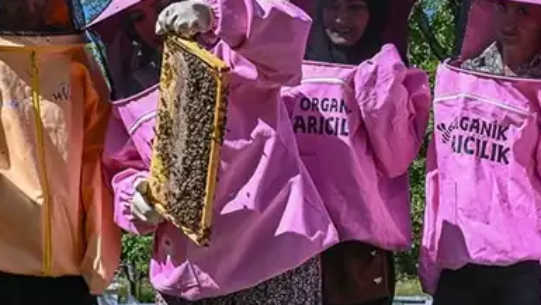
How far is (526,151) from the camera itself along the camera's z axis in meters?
3.70

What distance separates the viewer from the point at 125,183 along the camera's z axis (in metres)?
3.24

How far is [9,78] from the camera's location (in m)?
3.30

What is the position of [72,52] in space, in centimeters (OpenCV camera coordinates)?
(-56, -28, 342)

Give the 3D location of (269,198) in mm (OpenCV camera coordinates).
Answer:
(-4, 124, 3199)

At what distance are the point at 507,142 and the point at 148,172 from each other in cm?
115

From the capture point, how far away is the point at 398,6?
3.75 meters

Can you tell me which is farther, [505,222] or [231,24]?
[505,222]

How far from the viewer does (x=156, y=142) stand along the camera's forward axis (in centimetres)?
304

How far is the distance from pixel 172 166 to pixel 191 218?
14 centimetres

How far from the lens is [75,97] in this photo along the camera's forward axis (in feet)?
11.2

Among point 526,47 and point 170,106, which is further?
point 526,47

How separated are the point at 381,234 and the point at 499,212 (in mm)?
370

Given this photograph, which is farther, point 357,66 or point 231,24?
point 357,66

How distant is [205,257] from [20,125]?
25.1 inches

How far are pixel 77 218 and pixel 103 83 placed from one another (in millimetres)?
404

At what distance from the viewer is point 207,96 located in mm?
2908

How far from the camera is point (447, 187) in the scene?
3780 millimetres

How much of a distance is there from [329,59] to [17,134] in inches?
39.6

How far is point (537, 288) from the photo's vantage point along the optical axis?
3.71 meters

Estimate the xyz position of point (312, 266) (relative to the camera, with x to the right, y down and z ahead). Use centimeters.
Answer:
(12, 32, 331)
